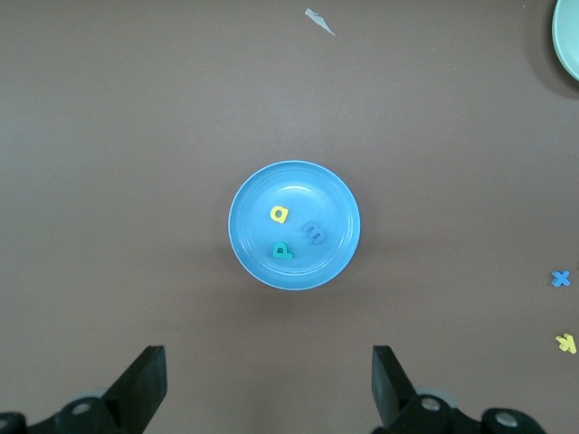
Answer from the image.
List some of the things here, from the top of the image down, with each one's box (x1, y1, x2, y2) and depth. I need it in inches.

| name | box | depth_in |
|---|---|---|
| white paper scrap | [305, 8, 336, 36] | 20.2 |
| blue plate | [229, 161, 360, 290] | 21.6 |
| yellow letter | [271, 205, 289, 223] | 21.4 |
| teal letter | [273, 241, 294, 259] | 21.7 |

